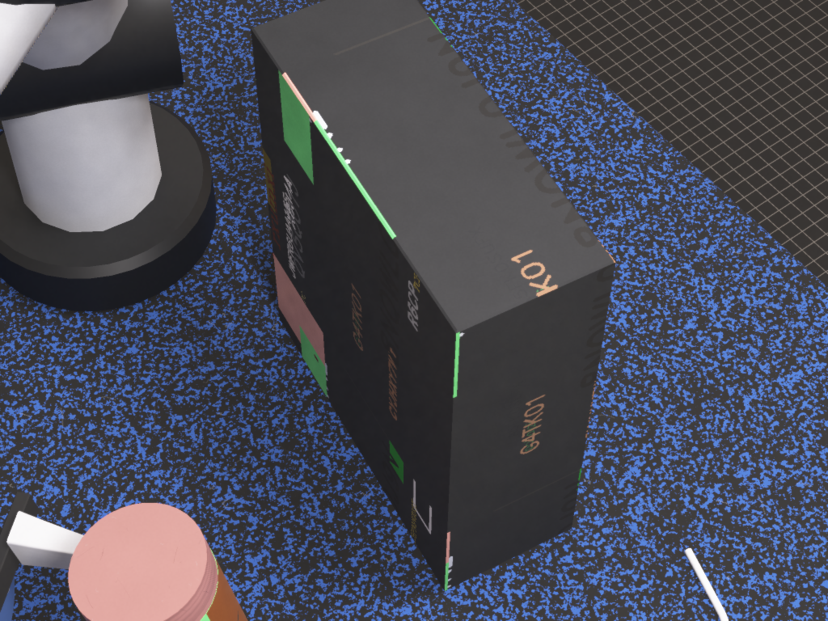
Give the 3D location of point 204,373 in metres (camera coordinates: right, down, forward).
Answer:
(-0.101, 0.030, 0.847)

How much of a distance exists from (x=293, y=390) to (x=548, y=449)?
16.4 cm

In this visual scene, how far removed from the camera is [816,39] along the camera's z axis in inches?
89.02

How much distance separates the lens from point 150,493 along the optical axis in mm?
809

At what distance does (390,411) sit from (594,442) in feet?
0.424

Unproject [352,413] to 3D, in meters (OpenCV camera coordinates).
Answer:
(-0.028, 0.047, 0.804)

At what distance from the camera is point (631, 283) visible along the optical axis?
2.886 ft

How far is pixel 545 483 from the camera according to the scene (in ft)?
2.454

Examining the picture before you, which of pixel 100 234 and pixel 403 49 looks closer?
pixel 403 49

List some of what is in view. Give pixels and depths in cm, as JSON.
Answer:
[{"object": "box", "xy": [430, 277], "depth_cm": 62.9}]

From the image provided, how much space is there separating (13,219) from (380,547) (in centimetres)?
24.3

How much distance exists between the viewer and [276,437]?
2.711 ft

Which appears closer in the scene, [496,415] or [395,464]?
[496,415]

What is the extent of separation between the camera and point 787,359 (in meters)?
0.854

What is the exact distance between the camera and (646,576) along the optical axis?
0.786 m

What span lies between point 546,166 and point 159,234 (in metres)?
0.209

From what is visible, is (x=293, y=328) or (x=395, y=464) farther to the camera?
(x=293, y=328)

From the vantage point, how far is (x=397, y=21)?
2.302ft
